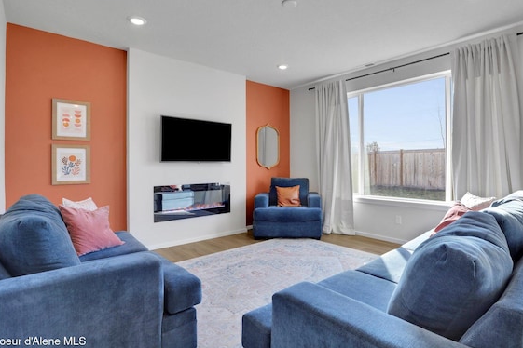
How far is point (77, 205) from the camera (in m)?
2.585
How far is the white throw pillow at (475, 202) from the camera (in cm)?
274.6
